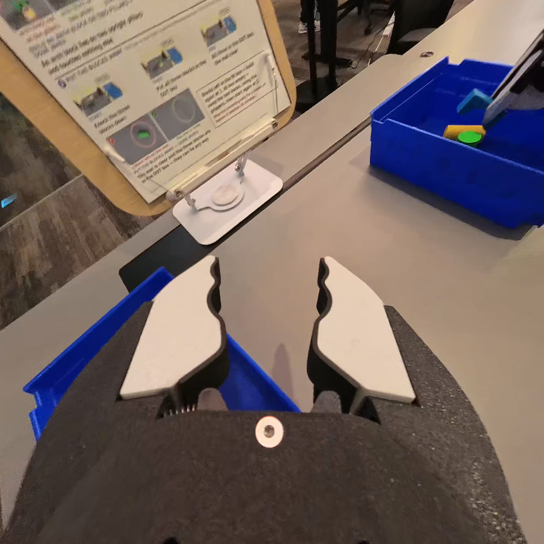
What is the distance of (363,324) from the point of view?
8.3 cm

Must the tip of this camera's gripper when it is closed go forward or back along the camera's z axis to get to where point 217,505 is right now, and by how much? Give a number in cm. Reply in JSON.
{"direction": "back", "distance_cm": 10.5}

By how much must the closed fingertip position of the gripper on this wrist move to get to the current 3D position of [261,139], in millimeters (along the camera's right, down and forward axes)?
(-16, -203, 219)

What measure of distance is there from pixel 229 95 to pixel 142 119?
4.97 inches

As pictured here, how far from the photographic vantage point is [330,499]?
0.134 feet

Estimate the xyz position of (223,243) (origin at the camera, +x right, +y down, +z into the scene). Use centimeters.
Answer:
(-9.7, -5.7, 45.4)

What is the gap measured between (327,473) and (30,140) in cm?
443.3

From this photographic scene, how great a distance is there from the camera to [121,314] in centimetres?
30.6

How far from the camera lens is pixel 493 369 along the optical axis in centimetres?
27.6

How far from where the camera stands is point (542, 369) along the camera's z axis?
0.875ft

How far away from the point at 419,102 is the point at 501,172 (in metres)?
0.257

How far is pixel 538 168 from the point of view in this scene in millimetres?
388

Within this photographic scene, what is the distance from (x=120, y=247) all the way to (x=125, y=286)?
0.364ft

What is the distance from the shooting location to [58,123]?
25.4cm

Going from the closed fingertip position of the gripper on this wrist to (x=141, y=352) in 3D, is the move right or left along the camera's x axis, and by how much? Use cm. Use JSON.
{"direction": "left", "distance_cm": 3.9}

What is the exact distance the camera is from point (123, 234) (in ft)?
5.351

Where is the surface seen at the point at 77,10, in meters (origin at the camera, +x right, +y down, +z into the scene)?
(-0.196, -0.264, 0.230)

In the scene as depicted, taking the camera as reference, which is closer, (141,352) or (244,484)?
(244,484)

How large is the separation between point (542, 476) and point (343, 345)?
34.2 centimetres

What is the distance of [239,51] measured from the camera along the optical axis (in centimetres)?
31.5

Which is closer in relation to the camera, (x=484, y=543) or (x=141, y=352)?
(x=484, y=543)

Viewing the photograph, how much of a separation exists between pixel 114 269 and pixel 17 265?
2.019 metres

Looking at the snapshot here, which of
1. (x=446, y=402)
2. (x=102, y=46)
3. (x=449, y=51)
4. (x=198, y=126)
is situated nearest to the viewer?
(x=446, y=402)

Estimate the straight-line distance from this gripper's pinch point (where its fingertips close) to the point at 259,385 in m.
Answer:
0.239

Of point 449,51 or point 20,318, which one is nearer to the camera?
point 20,318

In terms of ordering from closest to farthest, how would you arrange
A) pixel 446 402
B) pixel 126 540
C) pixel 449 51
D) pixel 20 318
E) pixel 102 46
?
pixel 126 540 → pixel 446 402 → pixel 102 46 → pixel 20 318 → pixel 449 51

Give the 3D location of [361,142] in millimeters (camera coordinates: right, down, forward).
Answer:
(200, -289, 511)
